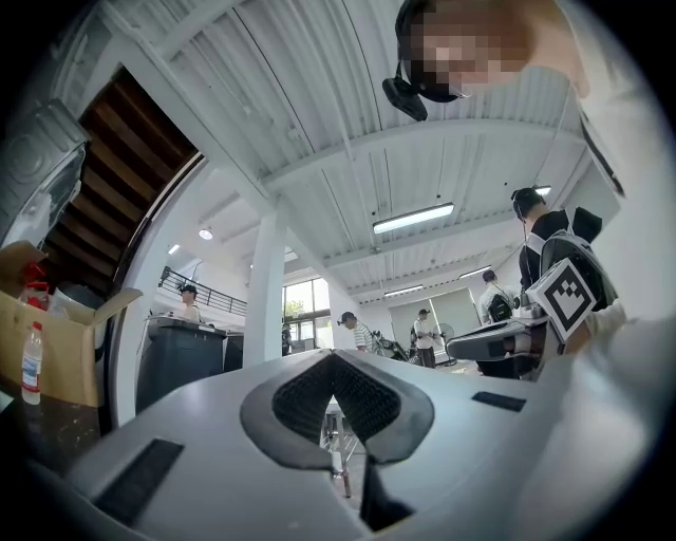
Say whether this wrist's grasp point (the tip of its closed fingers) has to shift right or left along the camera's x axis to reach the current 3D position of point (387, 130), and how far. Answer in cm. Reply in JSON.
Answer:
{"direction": "right", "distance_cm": 51.6}

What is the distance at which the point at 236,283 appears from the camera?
20.717 feet

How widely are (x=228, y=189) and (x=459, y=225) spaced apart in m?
6.41

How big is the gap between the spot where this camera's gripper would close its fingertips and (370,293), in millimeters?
5030

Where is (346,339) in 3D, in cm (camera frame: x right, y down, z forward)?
(43.6, 266.2, 573.1)

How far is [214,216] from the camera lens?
492.7 centimetres

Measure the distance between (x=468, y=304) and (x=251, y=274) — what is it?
7213 millimetres

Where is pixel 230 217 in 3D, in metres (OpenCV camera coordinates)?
(-3.760, -1.886, 4.992)

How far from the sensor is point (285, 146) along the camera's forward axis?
136.0 centimetres

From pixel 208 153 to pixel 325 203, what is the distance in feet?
4.85

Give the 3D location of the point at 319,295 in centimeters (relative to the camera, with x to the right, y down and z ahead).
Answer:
(-68.6, 111.6, 678.1)

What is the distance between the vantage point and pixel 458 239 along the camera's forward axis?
3176 millimetres

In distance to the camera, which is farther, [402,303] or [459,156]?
[402,303]

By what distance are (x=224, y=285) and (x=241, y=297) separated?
911 millimetres

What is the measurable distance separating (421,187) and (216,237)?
717.6cm

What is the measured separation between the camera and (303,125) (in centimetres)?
119.4

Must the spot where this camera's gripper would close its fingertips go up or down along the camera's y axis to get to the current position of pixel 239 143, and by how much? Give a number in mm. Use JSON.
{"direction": "up", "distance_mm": 1265}

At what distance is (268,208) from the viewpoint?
1718 mm

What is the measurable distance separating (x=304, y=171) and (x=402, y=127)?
111.6 centimetres

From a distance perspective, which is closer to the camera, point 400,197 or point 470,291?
point 400,197

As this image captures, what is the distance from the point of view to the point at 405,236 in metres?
2.90

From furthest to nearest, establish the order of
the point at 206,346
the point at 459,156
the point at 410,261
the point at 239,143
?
the point at 410,261, the point at 459,156, the point at 239,143, the point at 206,346

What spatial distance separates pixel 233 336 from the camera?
132.3 cm

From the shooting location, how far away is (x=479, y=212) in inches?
94.26

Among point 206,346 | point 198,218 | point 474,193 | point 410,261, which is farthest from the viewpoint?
point 198,218

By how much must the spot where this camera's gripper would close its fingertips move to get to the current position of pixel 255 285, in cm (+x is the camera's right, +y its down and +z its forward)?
(-74.0, 9.6, 125.1)

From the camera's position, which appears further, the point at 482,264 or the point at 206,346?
the point at 482,264
